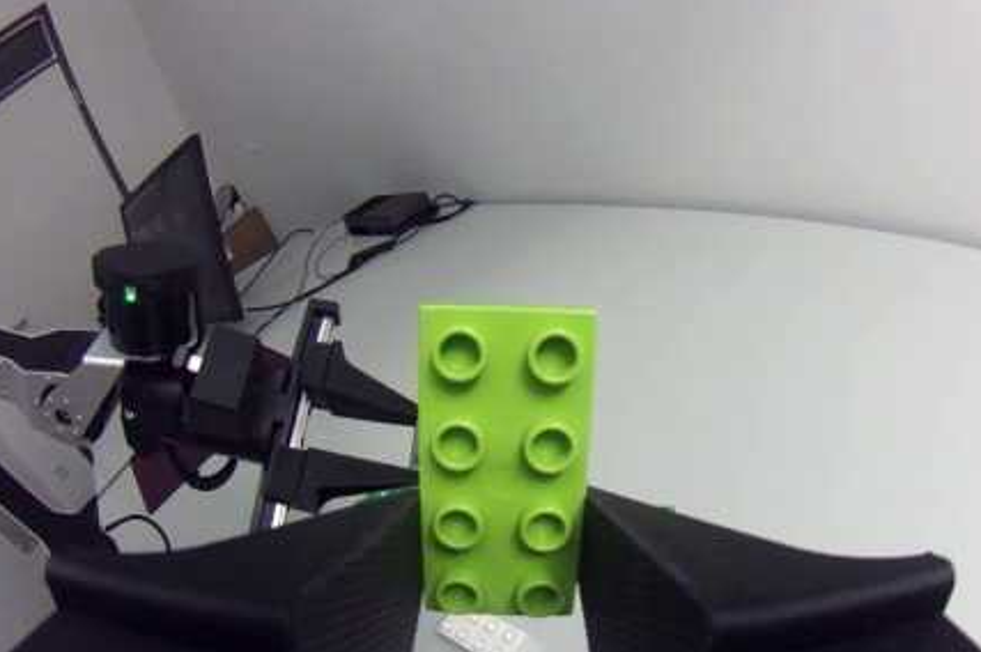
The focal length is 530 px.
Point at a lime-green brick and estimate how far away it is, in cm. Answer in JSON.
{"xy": [506, 363], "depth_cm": 9.5}
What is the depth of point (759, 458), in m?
0.39
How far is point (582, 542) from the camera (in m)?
0.10
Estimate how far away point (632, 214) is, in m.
0.82
